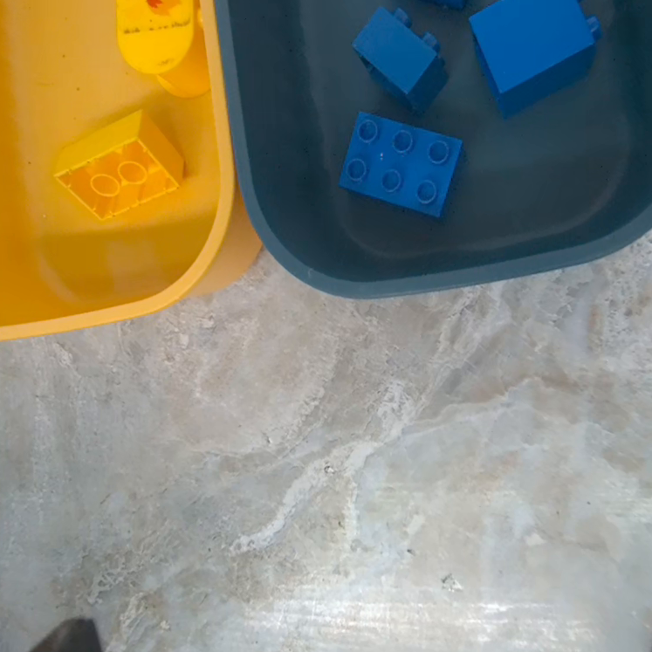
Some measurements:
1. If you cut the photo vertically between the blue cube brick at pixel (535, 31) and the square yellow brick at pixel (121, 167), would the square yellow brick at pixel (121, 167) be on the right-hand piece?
no
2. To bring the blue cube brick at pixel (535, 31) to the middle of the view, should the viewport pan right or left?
right
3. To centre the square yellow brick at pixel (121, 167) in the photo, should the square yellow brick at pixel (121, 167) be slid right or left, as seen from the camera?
right
